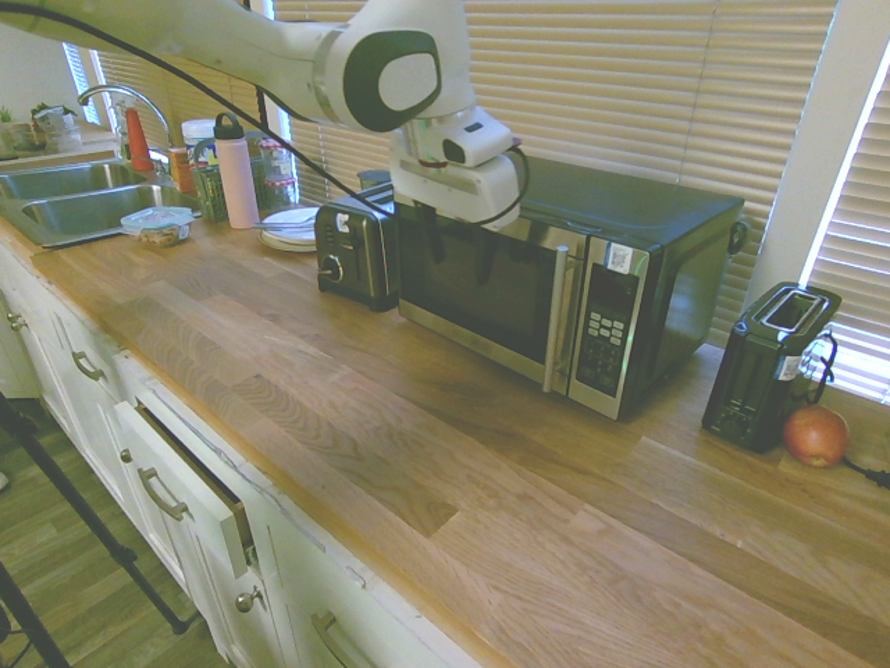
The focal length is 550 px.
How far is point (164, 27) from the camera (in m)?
0.371
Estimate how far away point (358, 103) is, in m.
0.487
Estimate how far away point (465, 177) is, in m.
0.605
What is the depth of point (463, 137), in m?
0.564
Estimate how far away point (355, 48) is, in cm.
47.0
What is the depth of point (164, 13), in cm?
36.1
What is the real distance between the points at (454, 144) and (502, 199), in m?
0.077
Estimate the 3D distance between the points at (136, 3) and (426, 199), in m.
0.386
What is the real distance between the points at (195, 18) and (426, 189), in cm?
29.8
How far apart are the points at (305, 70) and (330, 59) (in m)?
0.041
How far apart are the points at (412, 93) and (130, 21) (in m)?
0.233
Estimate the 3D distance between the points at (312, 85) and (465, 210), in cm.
21.1
